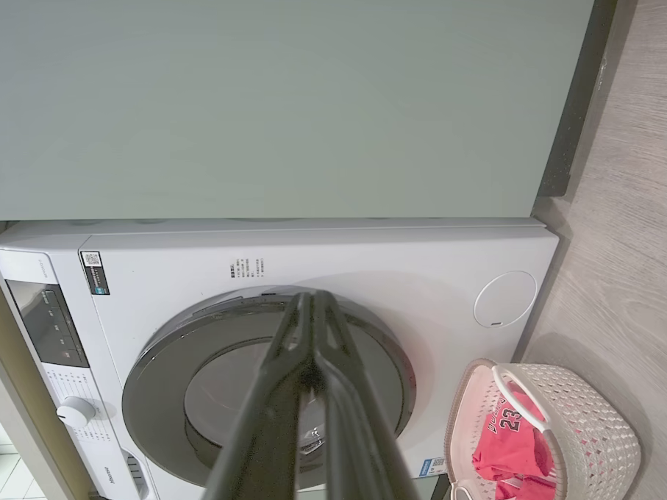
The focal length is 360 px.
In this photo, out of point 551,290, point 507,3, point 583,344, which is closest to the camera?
point 507,3

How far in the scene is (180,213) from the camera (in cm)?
47.6

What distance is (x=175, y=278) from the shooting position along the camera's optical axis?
0.500m

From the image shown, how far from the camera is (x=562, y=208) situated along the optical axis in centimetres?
63.4

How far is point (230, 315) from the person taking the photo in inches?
19.60

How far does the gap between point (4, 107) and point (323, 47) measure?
1.221 ft

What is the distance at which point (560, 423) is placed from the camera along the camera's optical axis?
0.456 metres

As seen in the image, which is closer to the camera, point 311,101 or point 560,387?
point 311,101

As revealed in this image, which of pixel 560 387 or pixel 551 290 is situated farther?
pixel 551 290

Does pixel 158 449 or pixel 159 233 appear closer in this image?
pixel 159 233

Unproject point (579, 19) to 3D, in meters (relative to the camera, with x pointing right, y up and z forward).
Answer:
(0.308, 0.288, 0.471)

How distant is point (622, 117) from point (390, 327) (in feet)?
1.476

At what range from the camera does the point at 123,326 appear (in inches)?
20.46

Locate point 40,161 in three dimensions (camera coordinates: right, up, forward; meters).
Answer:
(-0.357, 0.109, 0.417)

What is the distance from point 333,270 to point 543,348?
17.00 inches

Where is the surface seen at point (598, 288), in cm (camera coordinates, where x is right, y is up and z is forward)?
(40.2, -5.9, 55.9)

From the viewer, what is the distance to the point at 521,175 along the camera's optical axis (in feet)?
1.789

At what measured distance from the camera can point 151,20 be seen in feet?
1.268

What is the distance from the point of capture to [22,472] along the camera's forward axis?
0.803 m

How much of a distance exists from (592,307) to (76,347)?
810 mm

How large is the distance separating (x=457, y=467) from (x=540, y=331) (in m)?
0.306

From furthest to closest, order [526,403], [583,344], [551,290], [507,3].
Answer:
1. [551,290]
2. [583,344]
3. [526,403]
4. [507,3]

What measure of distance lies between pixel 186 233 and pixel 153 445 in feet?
1.264
